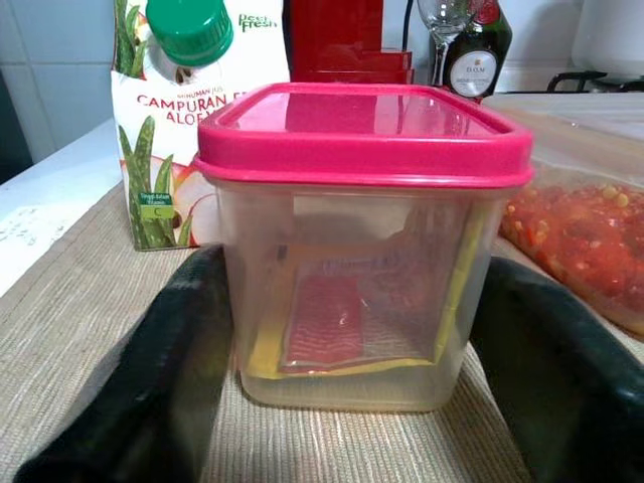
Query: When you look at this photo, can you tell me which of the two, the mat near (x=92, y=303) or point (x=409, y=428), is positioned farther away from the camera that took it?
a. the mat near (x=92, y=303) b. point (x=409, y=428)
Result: a. the mat near (x=92, y=303)
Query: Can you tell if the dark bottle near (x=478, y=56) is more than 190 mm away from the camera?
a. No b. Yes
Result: b. Yes
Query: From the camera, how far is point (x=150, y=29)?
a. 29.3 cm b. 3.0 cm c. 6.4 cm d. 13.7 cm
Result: d. 13.7 cm
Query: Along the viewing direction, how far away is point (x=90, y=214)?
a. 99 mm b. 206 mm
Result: b. 206 mm
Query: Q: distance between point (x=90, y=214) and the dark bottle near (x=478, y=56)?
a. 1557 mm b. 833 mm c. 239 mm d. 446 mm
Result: d. 446 mm
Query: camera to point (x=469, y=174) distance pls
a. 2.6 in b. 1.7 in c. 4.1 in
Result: a. 2.6 in
